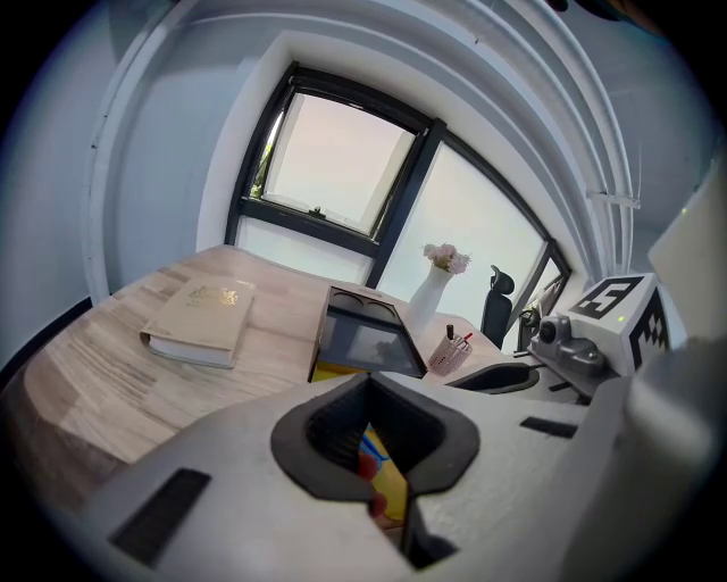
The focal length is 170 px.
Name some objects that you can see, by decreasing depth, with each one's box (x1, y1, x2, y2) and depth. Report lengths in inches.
- black office chair: [482, 265, 515, 349], 37.9 in
- white vase: [406, 265, 453, 336], 21.0 in
- pink flower: [423, 243, 471, 274], 18.5 in
- pen holder: [429, 334, 473, 376], 15.8 in
- black tray: [309, 286, 427, 381], 13.8 in

